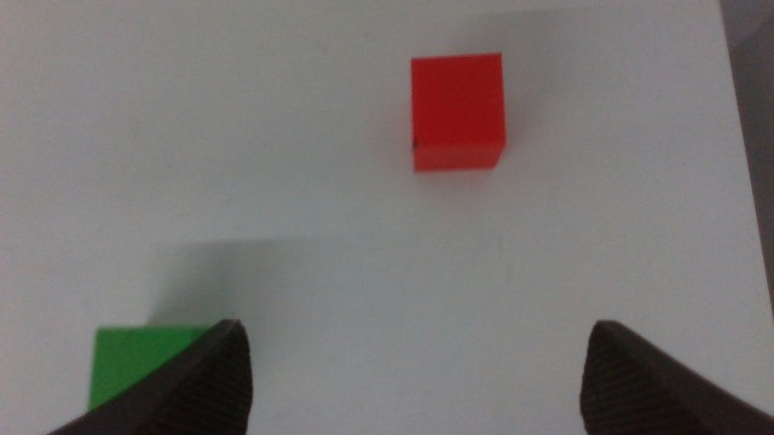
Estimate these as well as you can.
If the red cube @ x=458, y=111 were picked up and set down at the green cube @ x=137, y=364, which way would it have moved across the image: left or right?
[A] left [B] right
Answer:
[A]
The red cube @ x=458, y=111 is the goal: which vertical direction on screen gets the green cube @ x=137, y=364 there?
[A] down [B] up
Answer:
[B]
